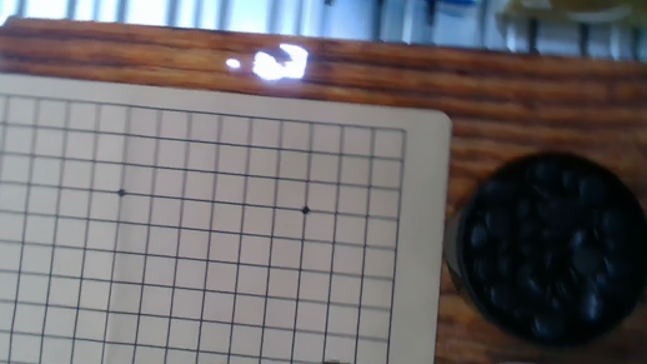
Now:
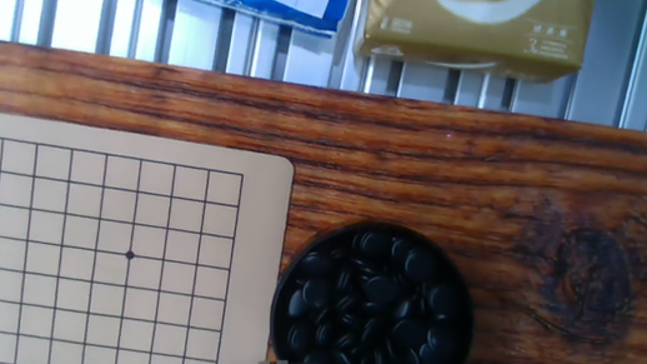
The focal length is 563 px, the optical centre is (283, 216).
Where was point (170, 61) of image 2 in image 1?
[333, 35]
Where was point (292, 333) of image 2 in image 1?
[478, 264]
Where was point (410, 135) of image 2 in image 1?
[555, 86]
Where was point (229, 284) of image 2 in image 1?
[398, 234]
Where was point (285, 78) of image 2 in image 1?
[437, 42]
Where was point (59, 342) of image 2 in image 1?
[242, 296]
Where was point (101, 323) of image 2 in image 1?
[281, 276]
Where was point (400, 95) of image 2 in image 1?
[541, 51]
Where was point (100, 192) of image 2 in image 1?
[277, 154]
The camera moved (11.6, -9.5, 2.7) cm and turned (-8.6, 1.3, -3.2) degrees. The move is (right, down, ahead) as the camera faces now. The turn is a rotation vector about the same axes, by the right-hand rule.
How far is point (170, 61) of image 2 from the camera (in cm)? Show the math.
Match in image 1: (333, 35)
Lens distortion: small
With the camera's turn undone = (333, 35) rotated by (8.6, -1.3, 3.2) degrees = (336, -60)
Parallax in x = 336 - 170 = 166 px
Pixels from centre = 336 - 283 = 53 px
Depth = (focal length * move right - pixels from centre * move ahead) / parallax = (563 * 11.6 - 53 * 2.7) / 166 = (6530.8 - 143.1) / 166 = 6387.7 / 166 = 38.5 cm
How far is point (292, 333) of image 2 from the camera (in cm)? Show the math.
Match in image 1: (478, 264)
Lens distortion: small
With the camera's turn undone = (478, 264) rotated by (8.6, -1.3, 3.2) degrees = (463, 190)
Parallax in x = 463 - 292 = 171 px
Pixels from centre = 463 - 283 = 180 px
Depth = (focal length * move right - pixels from centre * move ahead) / parallax = (563 * 11.6 - 180 * 2.7) / 171 = (6530.8 - 486) / 171 = 6044.8 / 171 = 35.3 cm
